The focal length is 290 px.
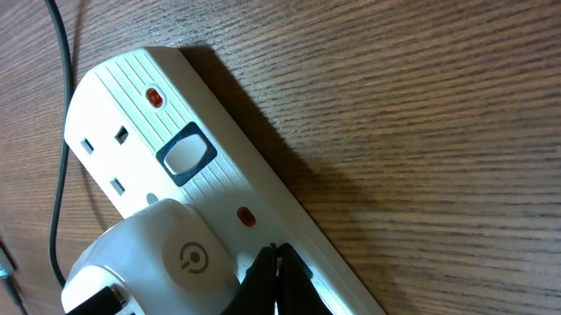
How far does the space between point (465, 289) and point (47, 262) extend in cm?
30.3

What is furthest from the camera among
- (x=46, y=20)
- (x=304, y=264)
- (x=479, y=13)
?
(x=46, y=20)

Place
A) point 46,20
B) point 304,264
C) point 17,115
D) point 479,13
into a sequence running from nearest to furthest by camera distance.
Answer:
1. point 479,13
2. point 304,264
3. point 46,20
4. point 17,115

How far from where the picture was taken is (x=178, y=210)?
10.1cm

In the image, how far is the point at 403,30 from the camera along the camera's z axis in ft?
0.260

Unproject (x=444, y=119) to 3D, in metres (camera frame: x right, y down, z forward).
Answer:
(0.049, -0.011, 0.082)

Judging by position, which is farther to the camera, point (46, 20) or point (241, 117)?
point (46, 20)

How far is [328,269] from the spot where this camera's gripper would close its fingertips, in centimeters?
2.1

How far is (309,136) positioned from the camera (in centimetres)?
10.2

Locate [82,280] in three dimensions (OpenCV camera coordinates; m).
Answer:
(-0.060, 0.039, 0.087)

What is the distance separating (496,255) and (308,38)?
9.0cm

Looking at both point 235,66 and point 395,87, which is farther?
point 235,66

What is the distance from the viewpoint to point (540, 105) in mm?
72

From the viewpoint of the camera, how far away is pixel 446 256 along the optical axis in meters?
0.094

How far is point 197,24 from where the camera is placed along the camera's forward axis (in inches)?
4.20

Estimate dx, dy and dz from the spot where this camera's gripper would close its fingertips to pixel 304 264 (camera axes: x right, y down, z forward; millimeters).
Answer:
(10, 3, 5)

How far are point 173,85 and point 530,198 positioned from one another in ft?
0.380

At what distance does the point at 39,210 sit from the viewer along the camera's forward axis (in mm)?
216

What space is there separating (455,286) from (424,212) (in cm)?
2.9

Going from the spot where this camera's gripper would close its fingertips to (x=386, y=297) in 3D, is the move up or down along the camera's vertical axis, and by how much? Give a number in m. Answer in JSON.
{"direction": "down", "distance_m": 0.020}

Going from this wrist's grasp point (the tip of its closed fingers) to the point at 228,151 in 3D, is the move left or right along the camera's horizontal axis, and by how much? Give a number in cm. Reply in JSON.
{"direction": "left", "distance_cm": 1.7}

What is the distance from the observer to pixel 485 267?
0.090 m

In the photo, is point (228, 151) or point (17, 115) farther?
point (17, 115)

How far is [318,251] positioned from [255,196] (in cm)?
3.1

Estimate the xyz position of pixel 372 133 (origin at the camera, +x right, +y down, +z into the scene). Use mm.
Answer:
(31, -8, 92)

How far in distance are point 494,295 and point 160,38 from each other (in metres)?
0.153

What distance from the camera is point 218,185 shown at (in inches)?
3.99
